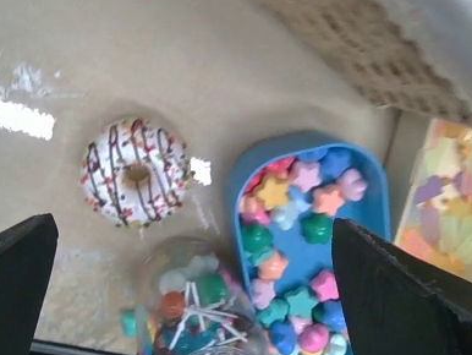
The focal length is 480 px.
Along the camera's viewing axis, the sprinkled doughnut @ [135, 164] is 28.9 cm out.
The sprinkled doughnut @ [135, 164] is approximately 6.4 cm in width.
